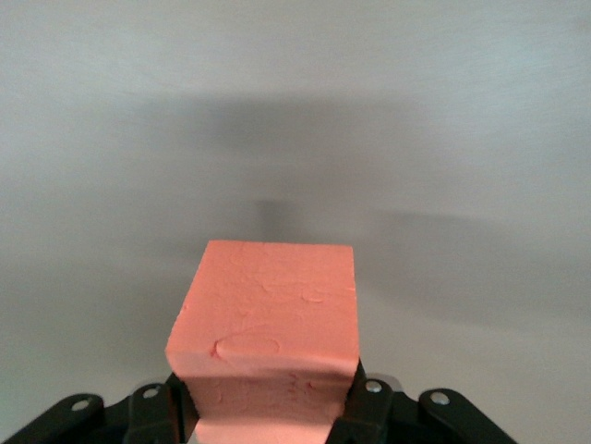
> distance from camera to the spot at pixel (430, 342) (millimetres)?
272
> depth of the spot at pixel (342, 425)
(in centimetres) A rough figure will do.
9
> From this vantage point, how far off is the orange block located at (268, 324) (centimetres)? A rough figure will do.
12
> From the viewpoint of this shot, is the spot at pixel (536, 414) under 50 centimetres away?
yep
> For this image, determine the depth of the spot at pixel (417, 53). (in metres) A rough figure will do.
0.21
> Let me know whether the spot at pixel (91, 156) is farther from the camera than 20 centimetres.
yep
